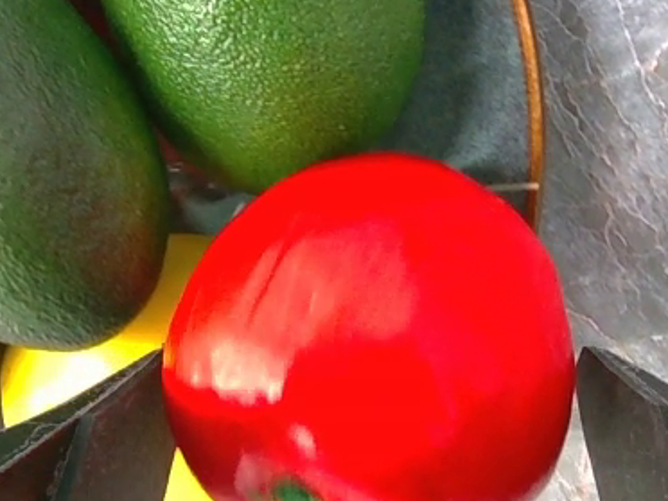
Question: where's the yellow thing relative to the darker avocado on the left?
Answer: partly underneath it

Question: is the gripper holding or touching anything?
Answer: It has the shiny red round item between its fingers and looks to be gripping it.

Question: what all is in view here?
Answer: A shiny red round fruit or vegetable, two green avocados, something yellow, a brown-rimmed container, a grey surface and dark gripper fingers.

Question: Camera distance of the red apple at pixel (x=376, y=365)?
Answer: 10.6cm

